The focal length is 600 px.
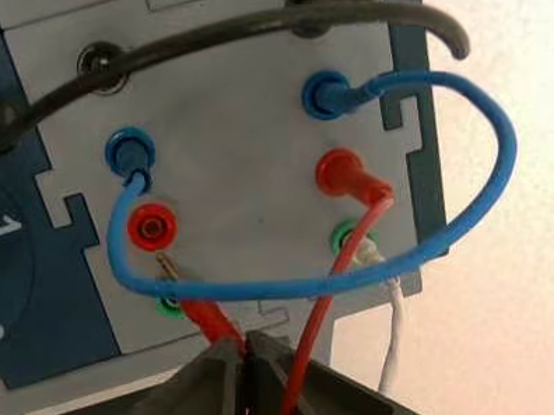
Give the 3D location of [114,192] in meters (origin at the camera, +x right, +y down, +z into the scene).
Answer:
(-0.046, -0.004, 0.162)

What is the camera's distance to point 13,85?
14.8 cm

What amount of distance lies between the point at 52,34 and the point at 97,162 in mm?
35

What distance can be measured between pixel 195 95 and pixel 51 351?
0.087 metres

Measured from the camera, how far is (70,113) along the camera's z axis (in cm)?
15.3

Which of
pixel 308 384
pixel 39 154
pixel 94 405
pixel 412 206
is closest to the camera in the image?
pixel 308 384

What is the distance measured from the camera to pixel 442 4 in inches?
10.29

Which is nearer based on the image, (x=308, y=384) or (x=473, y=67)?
(x=308, y=384)

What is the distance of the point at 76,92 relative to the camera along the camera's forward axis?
5.92 inches

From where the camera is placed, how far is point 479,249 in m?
0.303

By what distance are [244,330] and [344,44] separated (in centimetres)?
8.9

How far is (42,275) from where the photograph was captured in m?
0.164

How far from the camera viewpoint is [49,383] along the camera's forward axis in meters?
0.174

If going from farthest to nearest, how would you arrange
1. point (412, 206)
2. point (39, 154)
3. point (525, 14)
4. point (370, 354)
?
1. point (370, 354)
2. point (525, 14)
3. point (412, 206)
4. point (39, 154)

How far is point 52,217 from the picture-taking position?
16.0 cm

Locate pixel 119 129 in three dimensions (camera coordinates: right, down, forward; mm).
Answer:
(-43, -21, 158)

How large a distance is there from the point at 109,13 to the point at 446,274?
0.704 ft

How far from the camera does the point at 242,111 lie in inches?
6.51

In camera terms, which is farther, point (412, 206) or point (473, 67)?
point (473, 67)

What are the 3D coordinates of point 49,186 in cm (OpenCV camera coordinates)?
(-6.2, -0.6, 15.7)

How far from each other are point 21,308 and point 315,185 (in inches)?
3.67

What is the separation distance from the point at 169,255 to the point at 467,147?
167 mm

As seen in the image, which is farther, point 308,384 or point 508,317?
point 508,317
